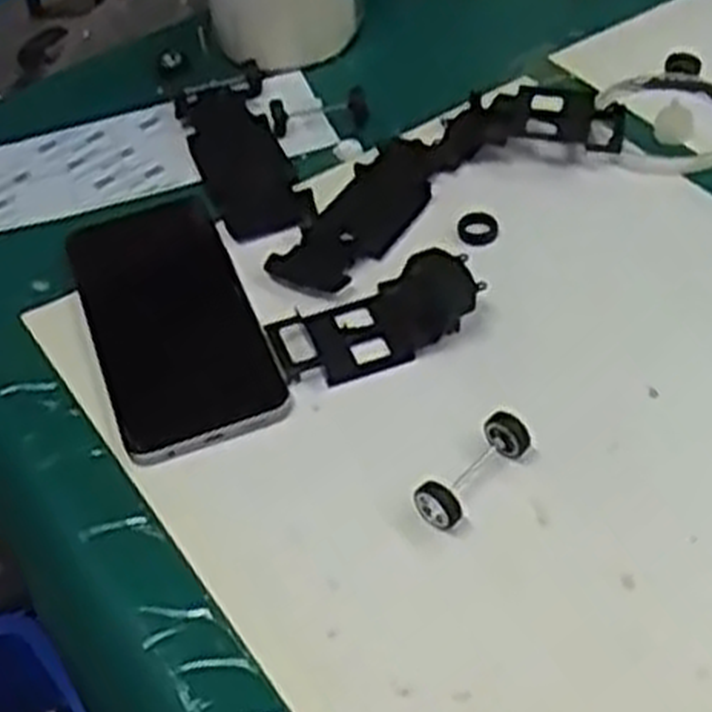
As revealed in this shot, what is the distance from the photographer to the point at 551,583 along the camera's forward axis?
1.419ft

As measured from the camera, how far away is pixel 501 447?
469 millimetres

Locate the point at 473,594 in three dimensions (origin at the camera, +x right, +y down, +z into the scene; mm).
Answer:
(44, 90, 433)

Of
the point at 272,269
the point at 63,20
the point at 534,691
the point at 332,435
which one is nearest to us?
the point at 534,691

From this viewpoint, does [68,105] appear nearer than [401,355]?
No

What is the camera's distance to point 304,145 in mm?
636

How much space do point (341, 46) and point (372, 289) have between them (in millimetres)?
213

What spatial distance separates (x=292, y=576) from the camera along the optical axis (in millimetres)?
438

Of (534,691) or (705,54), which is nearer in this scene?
(534,691)

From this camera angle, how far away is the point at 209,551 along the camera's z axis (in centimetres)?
45.0

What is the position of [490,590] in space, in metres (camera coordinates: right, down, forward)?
(0.051, 0.088, 0.434)

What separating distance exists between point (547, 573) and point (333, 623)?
8.3 centimetres

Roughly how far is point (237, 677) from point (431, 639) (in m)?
0.072

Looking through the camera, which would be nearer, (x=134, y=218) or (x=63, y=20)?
(x=134, y=218)

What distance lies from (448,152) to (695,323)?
171mm

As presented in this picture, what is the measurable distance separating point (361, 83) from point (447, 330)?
7.60 inches

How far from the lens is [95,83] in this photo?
682 millimetres

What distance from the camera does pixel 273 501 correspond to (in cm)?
46.7

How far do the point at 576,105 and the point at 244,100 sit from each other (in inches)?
7.22

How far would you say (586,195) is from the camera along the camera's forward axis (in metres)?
0.581

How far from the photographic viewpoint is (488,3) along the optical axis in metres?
0.715

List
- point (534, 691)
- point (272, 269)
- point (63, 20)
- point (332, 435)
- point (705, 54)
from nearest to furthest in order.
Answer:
point (534, 691) < point (332, 435) < point (272, 269) < point (705, 54) < point (63, 20)

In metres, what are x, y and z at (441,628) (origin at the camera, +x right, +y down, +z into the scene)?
(0.031, 0.100, 0.423)
